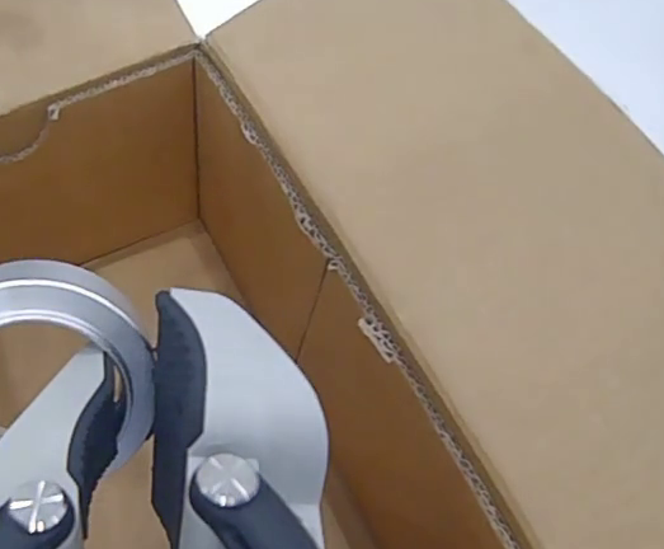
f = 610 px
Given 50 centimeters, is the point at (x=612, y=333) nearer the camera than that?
Yes
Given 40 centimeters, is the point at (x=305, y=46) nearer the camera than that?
Yes
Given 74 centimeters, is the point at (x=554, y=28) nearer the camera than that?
No
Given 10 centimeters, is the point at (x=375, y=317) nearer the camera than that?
No
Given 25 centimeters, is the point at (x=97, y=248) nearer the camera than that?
No
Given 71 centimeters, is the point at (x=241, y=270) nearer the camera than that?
Yes
